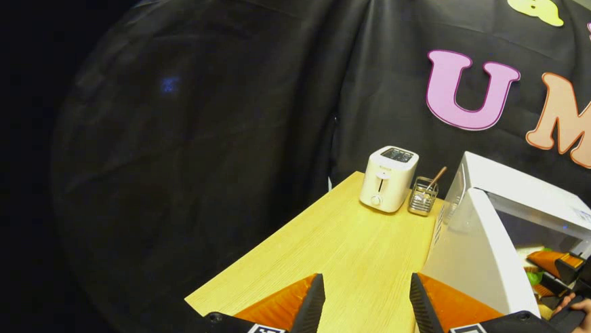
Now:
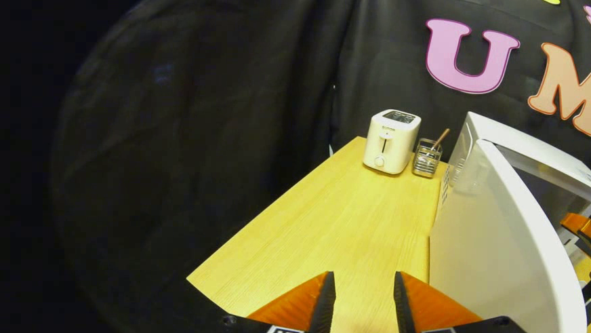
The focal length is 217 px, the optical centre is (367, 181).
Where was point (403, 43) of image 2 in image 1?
[405, 75]
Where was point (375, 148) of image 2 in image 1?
[372, 186]
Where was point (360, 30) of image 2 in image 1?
[363, 62]
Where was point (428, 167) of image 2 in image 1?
[423, 206]
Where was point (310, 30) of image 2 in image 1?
[314, 62]
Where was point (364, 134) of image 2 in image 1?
[362, 170]
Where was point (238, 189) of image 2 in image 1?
[236, 218]
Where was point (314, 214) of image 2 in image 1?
[309, 251]
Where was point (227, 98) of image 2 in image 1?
[229, 129]
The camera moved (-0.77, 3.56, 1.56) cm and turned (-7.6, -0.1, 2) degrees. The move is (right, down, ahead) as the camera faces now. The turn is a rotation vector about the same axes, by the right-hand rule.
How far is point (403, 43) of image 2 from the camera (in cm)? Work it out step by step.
Same point in image 1: (405, 75)
Lens distortion: too large to triangulate
Depth ≈ 62.0 cm
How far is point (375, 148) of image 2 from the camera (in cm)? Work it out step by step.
Same point in image 1: (372, 186)
Lens distortion: small
Without the rotation = (372, 186) rotated by (7.6, 0.1, -2) degrees = (372, 157)
Parallax in y = 157 - 148 = 9 px, too small to triangulate
Depth ≈ 56.7 cm
